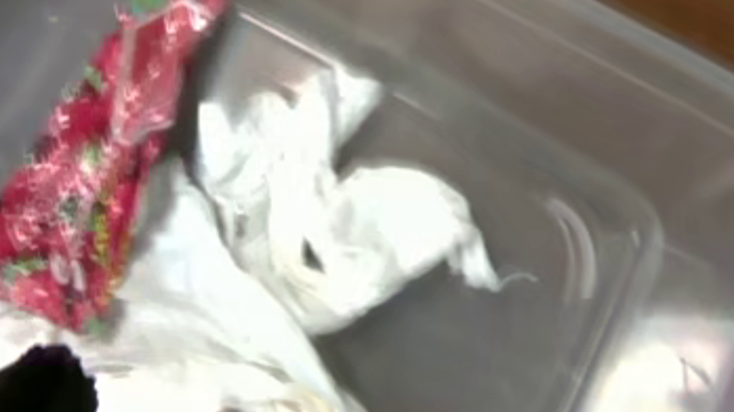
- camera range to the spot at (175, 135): 0.270 metres
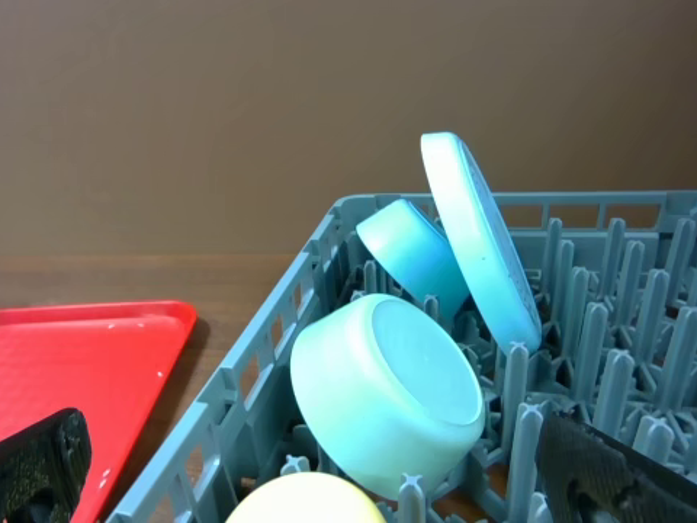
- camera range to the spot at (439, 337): 0.291 metres
